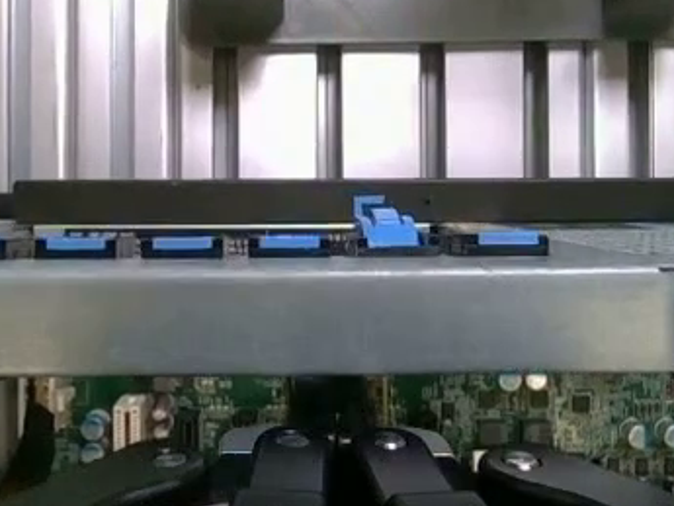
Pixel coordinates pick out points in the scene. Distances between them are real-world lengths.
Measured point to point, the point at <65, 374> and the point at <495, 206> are twenty-one centimetres apart.
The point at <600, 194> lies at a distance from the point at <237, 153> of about fourteen centimetres.
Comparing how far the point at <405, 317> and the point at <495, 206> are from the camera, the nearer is the point at <405, 317>.
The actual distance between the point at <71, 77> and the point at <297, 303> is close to twenty-one centimetres.
